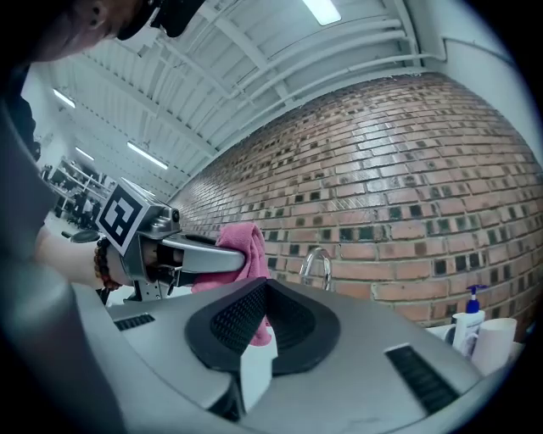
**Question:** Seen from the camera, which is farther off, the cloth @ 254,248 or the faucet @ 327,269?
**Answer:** faucet

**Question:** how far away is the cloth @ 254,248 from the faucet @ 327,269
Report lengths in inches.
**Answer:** 10.5

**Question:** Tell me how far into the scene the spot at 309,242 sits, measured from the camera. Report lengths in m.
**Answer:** 0.481

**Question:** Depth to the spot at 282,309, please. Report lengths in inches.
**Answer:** 3.1

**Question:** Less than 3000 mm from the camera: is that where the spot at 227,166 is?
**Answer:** Yes

